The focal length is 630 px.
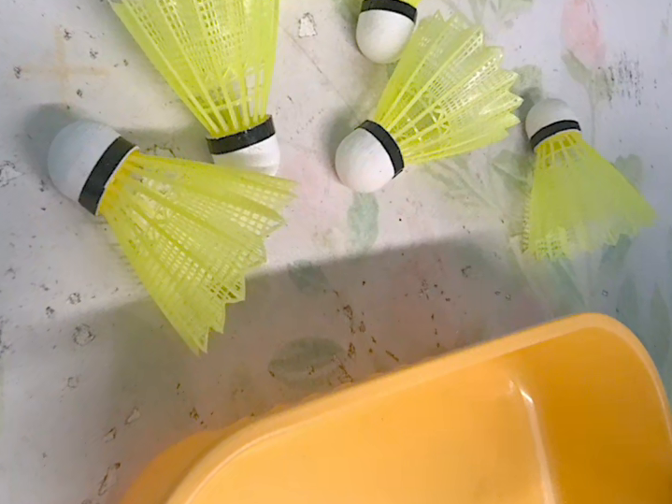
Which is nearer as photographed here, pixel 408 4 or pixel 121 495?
pixel 121 495

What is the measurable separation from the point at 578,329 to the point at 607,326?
16 mm

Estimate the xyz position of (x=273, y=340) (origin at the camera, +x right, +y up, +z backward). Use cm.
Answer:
(-2.6, -3.3, -25.6)

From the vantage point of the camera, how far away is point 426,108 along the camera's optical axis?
0.27 meters

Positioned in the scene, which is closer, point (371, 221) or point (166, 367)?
point (166, 367)

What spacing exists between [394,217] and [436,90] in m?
0.06

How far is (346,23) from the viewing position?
0.30m

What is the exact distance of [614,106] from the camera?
0.41 m

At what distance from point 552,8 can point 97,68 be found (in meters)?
0.29

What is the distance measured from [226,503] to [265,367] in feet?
0.15

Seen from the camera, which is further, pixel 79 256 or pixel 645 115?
pixel 645 115

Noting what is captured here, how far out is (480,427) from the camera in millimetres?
311

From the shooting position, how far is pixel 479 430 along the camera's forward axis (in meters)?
0.31

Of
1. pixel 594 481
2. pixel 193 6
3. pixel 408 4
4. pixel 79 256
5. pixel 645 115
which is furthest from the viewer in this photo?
pixel 645 115

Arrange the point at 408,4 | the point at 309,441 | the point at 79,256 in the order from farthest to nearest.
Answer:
the point at 408,4 > the point at 309,441 > the point at 79,256

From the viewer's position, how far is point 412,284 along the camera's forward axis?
0.30m

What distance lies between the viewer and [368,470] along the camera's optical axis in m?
0.27

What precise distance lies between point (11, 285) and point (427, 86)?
0.18 m

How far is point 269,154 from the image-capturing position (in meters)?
0.24

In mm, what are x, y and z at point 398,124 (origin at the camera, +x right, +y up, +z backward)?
(26, 53, -275)

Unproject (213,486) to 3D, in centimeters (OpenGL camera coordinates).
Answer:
(-4.5, -7.8, -23.4)

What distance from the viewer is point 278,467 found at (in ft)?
0.82

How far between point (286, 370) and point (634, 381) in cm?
15.1
